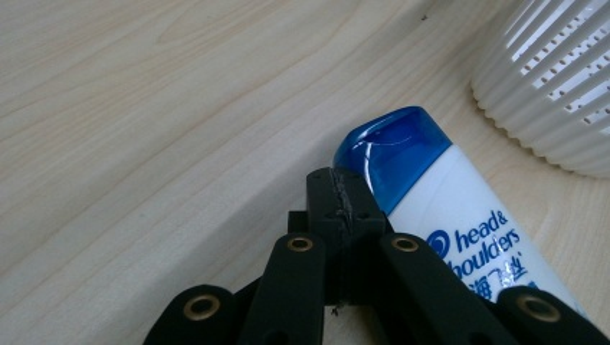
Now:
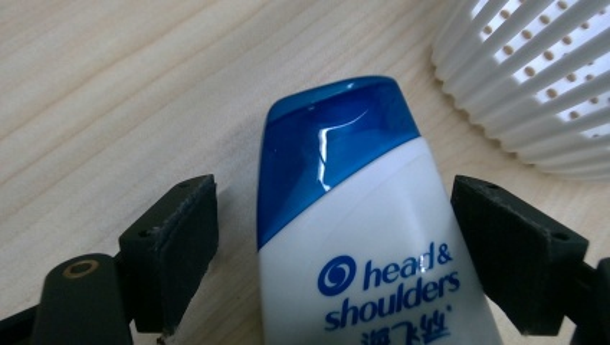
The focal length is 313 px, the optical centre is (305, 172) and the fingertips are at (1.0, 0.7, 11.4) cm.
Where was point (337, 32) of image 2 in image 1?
[401, 76]
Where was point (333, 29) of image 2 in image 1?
[398, 74]
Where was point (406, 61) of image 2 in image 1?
[453, 96]
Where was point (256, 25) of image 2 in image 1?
[342, 71]
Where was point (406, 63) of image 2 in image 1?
[454, 98]
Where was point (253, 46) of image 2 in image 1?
[343, 85]
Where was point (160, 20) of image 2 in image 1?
[271, 66]
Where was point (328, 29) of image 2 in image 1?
[395, 74]
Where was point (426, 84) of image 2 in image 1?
[471, 112]
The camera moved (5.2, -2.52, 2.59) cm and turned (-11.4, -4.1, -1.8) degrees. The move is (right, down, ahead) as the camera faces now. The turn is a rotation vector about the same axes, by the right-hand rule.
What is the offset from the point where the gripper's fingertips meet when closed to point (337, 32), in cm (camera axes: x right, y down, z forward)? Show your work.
Match in image 1: (401, 76)
Lens distortion: small
Without the rotation = (401, 76) rotated by (11.4, 4.1, 1.8) degrees = (440, 3)
Disparity in x = 440 − 337 = 103 px
Pixels from centre = 440 − 305 = 135 px
Depth = (focal length × move right − pixels from centre × move ahead) / disparity = (313 × 5.2 − 135 × 2.59) / 103 = (1627.6 − 349.65) / 103 = 1277.95 / 103 = 12.4 cm
Right of the camera = (x − centre x) × depth / focal length = (337 − 305) × 12.4 / 313 = 1.3 cm
Down from the camera = (y − centre y) × depth / focal length = (32 − 172) × 12.4 / 313 = -5.5 cm
Offset = (right, down, depth) − fingertips = (1.3, -5.5, 12.4) − (1.0, 0.7, 11.4) = (0.3, -6.2, 1.0) cm
Between the fingers? no
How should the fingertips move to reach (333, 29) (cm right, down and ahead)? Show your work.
Match in image 1: (398, 74)
Lens distortion: small
Without the rotation = (398, 74) rotated by (11.4, 4.1, 1.8) degrees = (437, 0)
Disparity in x = 437 − 333 = 104 px
Pixels from centre = 437 − 305 = 132 px
Depth = (focal length × move right − pixels from centre × move ahead) / disparity = (313 × 5.2 − 132 × 2.59) / 104 = (1627.6 − 341.88) / 104 = 1285.72 / 104 = 12.4 cm
Right of the camera = (x − centre x) × depth / focal length = (333 − 305) × 12.4 / 313 = 1.1 cm
Down from the camera = (y − centre y) × depth / focal length = (29 − 172) × 12.4 / 313 = -5.7 cm
Offset = (right, down, depth) − fingertips = (1.1, -5.7, 12.4) − (1.0, 0.7, 11.4) = (0.1, -6.4, 1.0) cm
Between the fingers? no
